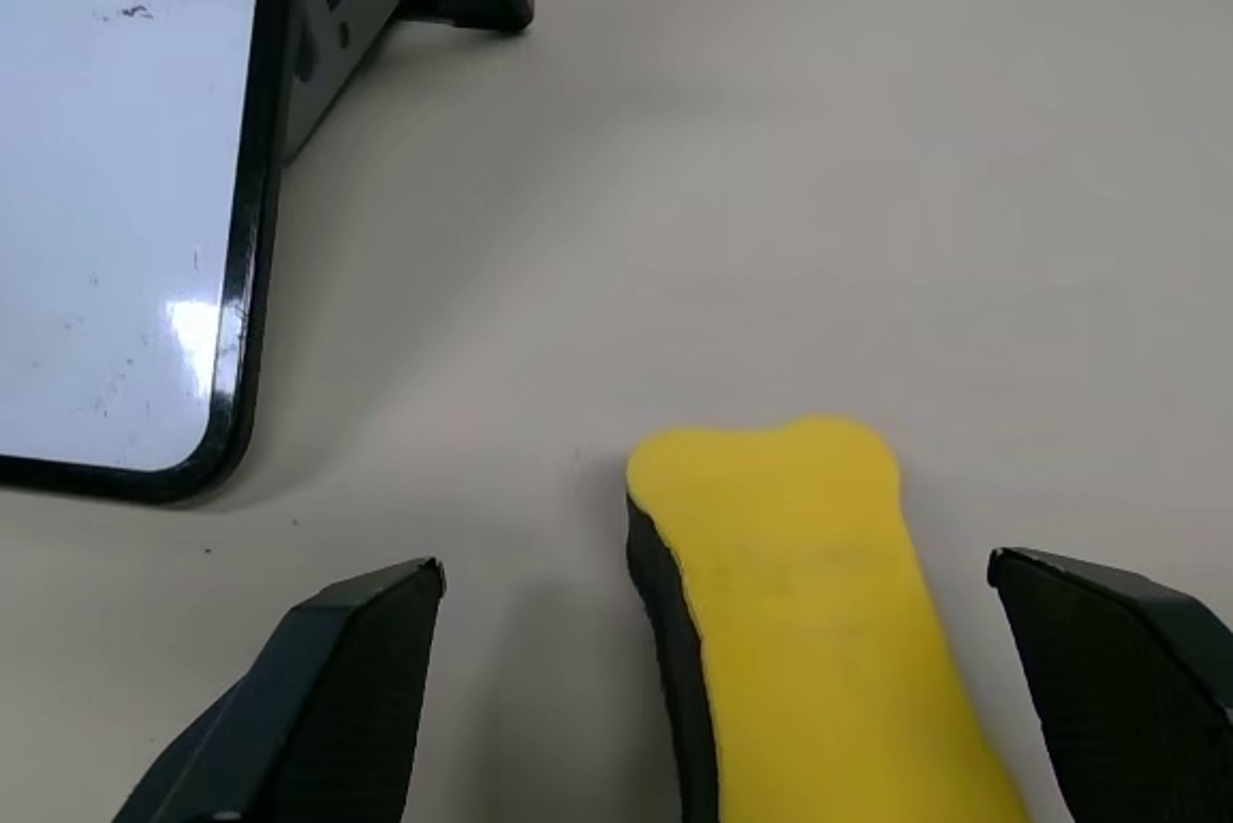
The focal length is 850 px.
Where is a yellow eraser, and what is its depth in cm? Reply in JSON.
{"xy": [855, 817], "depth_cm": 8.9}
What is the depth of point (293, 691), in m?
0.066
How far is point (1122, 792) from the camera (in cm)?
7.5
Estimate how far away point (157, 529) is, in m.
0.121
